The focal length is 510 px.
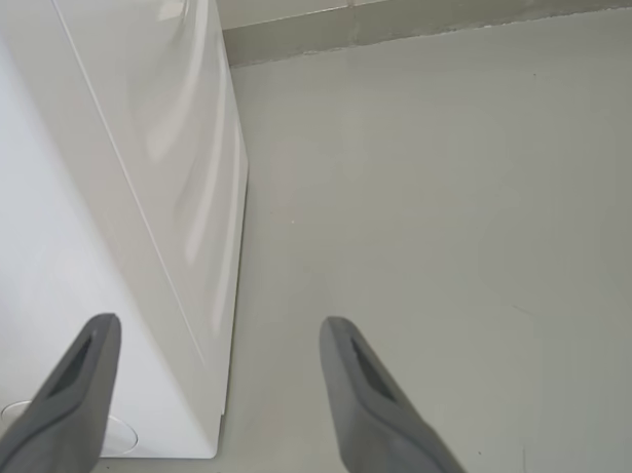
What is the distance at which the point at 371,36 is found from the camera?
867 mm

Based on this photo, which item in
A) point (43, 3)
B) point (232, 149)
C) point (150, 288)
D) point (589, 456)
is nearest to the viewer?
point (43, 3)

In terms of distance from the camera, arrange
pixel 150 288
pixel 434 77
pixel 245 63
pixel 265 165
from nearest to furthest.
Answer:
pixel 150 288 → pixel 265 165 → pixel 434 77 → pixel 245 63

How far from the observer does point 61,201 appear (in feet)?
0.639

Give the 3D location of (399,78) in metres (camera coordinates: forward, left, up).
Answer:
(0.793, -0.119, 0.234)

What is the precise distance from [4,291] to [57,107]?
11.3cm

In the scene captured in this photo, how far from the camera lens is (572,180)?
59.8cm

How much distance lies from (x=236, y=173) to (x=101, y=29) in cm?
35.4

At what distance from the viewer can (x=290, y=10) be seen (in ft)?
2.795

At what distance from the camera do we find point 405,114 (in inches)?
28.52

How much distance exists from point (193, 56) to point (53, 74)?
0.240 meters

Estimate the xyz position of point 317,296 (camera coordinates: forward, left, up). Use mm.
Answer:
(521, 0, -60)

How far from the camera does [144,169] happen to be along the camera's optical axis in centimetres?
26.7

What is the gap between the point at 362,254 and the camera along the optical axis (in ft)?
1.819

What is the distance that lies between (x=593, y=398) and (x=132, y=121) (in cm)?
39.5

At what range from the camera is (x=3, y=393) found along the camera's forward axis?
1.033 feet

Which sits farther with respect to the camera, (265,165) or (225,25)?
(225,25)

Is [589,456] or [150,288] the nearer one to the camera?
[150,288]

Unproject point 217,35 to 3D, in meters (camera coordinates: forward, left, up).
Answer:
(0.522, 0.102, 0.212)

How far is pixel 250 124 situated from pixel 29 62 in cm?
60.5

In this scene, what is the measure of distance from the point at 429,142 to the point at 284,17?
34.9 cm

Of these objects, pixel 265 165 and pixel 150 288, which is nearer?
pixel 150 288

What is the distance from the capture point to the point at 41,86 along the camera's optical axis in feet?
0.560
